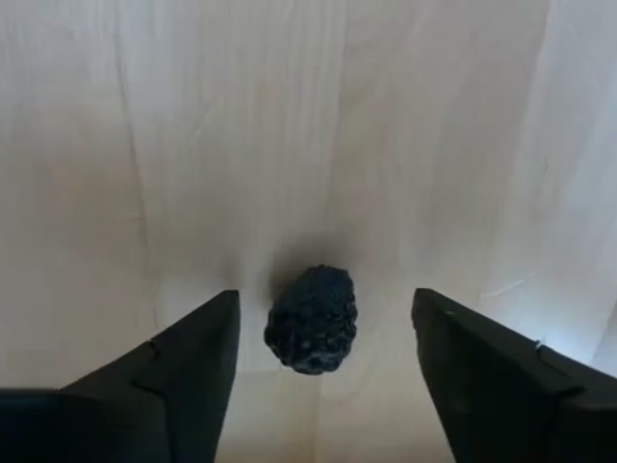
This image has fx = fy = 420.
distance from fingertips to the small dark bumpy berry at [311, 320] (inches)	0.5
